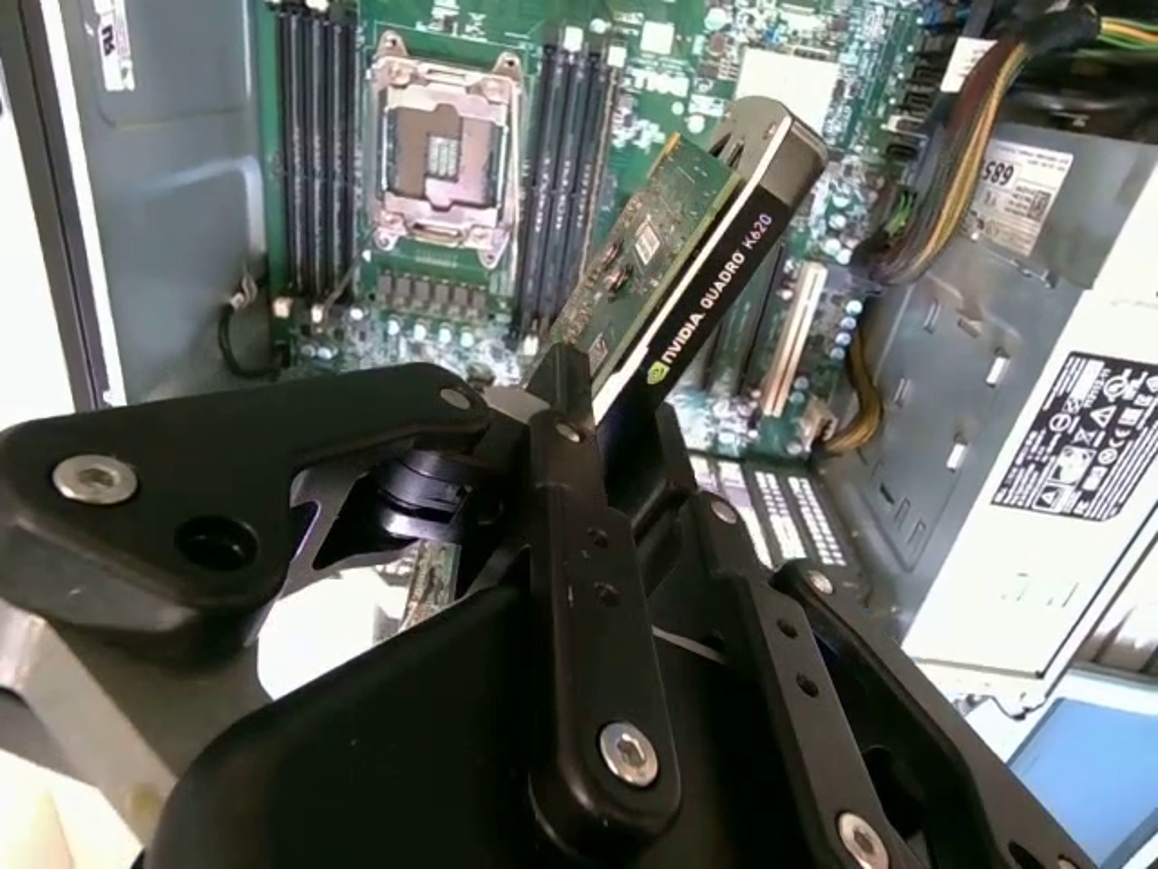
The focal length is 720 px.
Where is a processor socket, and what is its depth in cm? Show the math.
Location: (444, 125)
Edge pixels: (372, 147), (519, 152)
Apparent span = √((519 - 372)² + (152 - 147)²) = 147 px
Real span ≈ 7.3 cm
Depth = focal length · real span / apparent span = 720 · 7.3 / 147 = 35.8 cm
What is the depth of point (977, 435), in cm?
28.1
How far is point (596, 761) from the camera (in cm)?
6.1
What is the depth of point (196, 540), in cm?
6.9
